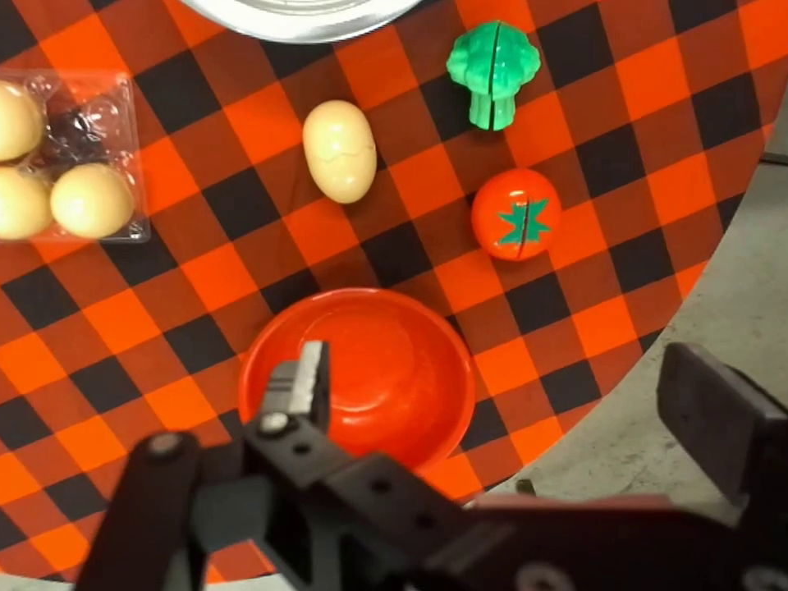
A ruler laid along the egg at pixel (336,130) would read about 6 cm.
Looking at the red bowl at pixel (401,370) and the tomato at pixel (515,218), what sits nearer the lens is the tomato.
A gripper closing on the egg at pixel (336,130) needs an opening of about 4 cm.
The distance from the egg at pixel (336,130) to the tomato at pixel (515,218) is 13 cm.
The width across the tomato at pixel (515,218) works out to 6 cm.
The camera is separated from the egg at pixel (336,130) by 36 cm.
